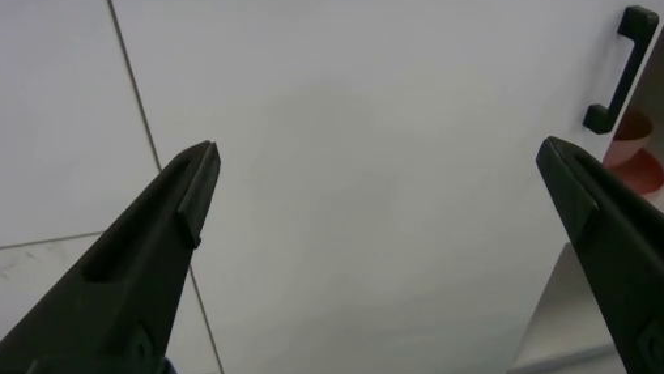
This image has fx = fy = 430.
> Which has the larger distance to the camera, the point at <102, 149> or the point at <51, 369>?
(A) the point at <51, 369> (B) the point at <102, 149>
(B) the point at <102, 149>
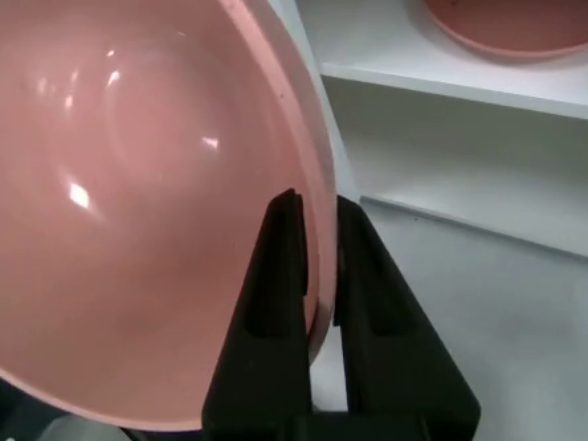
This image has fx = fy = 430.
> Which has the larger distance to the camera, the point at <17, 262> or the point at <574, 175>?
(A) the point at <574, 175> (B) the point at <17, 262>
(A) the point at <574, 175>
